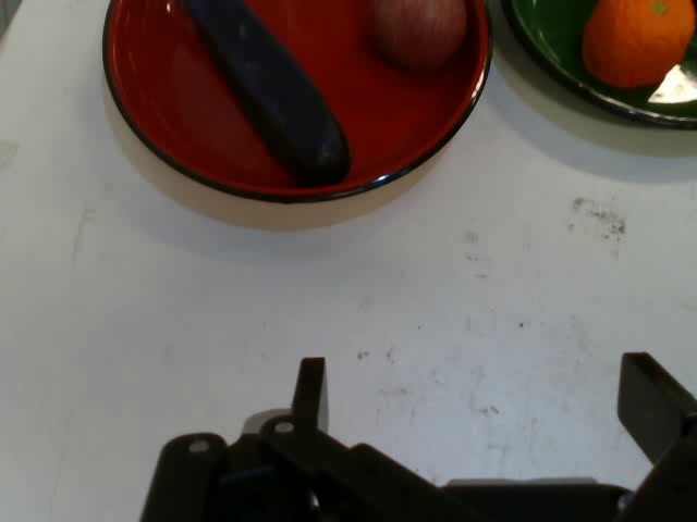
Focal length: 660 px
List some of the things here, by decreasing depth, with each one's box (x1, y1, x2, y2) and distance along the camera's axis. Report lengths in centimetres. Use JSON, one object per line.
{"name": "green plate", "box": [502, 0, 697, 128], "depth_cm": 46.6}
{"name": "red plate", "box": [103, 0, 492, 202], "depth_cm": 44.3}
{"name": "orange fruit", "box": [583, 0, 696, 88], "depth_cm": 41.6}

